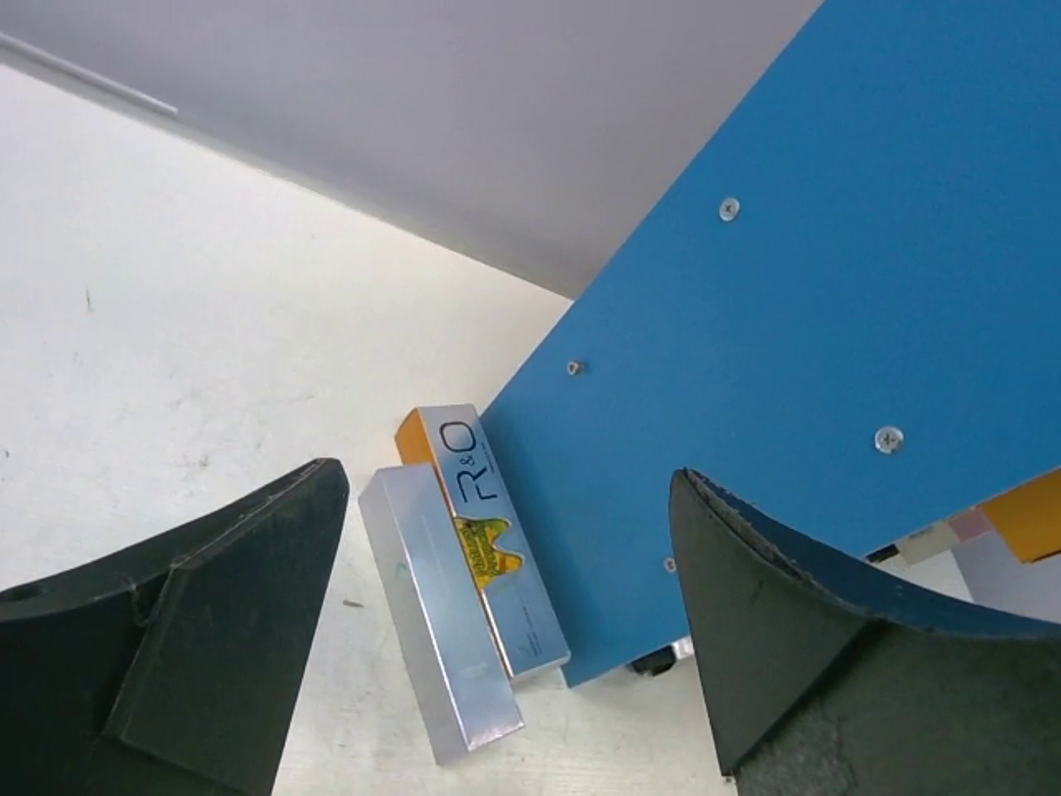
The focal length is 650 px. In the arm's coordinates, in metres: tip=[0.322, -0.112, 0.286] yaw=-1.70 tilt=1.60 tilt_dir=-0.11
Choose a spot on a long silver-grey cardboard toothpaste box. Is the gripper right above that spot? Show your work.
Long silver-grey cardboard toothpaste box: at (440, 435)
Going straight down, the gripper lands at: (258, 740)
Gap right in the image ≈ 0.058 m
Gap up in the image ≈ 0.189 m
Image right, in the arm's axes = (cos(yaw), sin(yaw)) = (cos(-1.70), sin(-1.70)) = (-0.129, -0.992)
Image up, in the arm's axes = (-sin(yaw), cos(yaw)) = (0.992, -0.129)
Move = gap right · image right + gap up · image up = 0.058 · (-0.129, -0.992) + 0.189 · (0.992, -0.129) = (0.180, -0.082) m
Goal = tip + move = (0.322, -0.112) + (0.180, -0.082) = (0.502, -0.194) m
Distance to move = √(0.180² + (-0.082)²) = 0.198 m
Lined up (within 0.02 m)? 0.198 ≥ 0.02, so no
